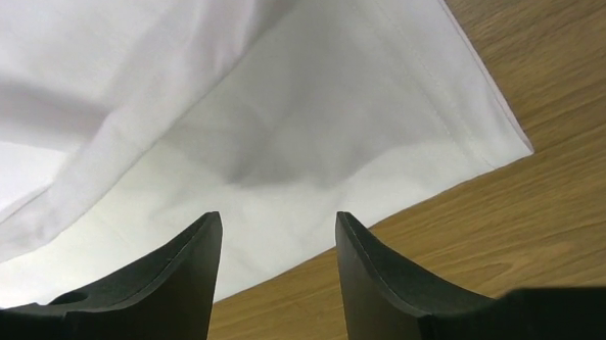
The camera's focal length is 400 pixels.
- How far is the fingertip position from the white cloth at <275, 75> in centimetres?
- 5.3 cm
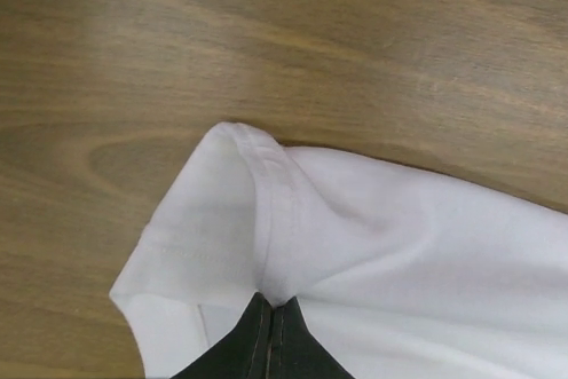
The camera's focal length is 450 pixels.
- How far is the fingertip position from the white cloth at <433, 279> in centimetres?
- 5.9 cm
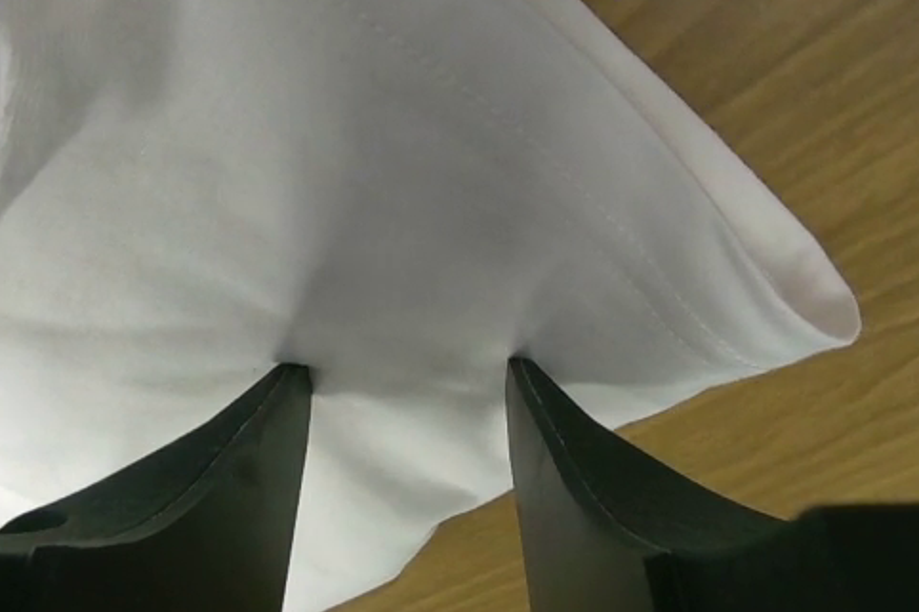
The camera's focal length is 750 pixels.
- How far is the fingertip position from the white cloth at <216, 103> in centimetres?
- 6.5 cm
